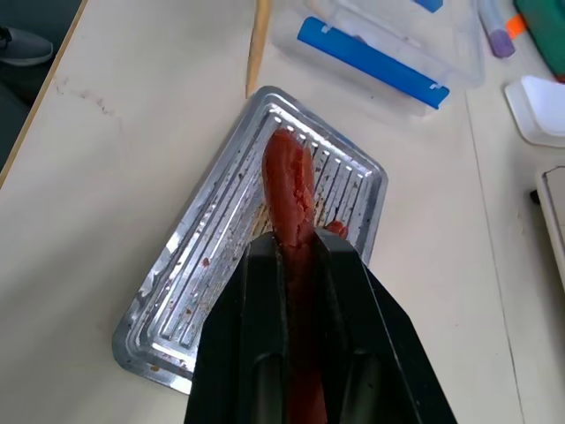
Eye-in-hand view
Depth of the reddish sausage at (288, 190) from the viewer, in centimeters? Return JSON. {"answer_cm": 9.1}
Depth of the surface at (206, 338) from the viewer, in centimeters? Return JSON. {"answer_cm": 6.3}
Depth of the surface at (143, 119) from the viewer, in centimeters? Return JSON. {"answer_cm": 24.5}
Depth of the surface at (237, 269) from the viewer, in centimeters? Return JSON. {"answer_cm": 7.5}
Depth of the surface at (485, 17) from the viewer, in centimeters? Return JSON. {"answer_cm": 51.0}
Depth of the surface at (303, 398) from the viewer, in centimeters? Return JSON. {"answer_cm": 7.1}
